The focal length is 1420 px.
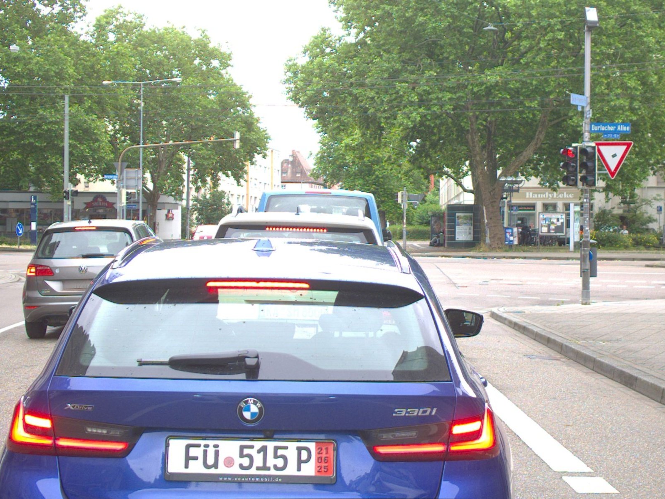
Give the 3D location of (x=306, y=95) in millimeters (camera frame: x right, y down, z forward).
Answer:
(-1375, -7954, 74176)

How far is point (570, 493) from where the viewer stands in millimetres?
8273

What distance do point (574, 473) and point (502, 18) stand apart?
62.1 metres

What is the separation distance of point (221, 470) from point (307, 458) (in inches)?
10.5

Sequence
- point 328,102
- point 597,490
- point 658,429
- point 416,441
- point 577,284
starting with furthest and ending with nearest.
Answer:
point 328,102 > point 577,284 > point 658,429 > point 597,490 > point 416,441

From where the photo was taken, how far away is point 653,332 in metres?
19.0

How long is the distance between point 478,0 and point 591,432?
59.7 m

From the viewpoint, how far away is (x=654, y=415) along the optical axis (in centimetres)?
1188

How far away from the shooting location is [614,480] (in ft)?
28.6

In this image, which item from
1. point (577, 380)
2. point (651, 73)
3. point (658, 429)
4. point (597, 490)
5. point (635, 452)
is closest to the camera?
point (597, 490)

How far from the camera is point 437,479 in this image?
14.5 ft

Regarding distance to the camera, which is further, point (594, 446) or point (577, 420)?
point (577, 420)

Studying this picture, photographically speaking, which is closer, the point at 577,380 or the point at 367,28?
the point at 577,380

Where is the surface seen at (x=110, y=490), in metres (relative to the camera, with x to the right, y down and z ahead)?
(-0.68, 0.73, 4.35)

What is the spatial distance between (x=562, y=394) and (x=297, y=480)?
9193 millimetres

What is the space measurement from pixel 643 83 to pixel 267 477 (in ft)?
211

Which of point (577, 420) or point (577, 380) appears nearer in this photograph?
point (577, 420)

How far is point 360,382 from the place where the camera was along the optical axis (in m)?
4.47

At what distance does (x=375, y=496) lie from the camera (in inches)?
172

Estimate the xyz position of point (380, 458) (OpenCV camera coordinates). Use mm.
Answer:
(151, 657, 4513)

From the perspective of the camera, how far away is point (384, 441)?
14.2 feet

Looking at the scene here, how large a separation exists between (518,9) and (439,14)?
8636mm

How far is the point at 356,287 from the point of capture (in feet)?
15.4
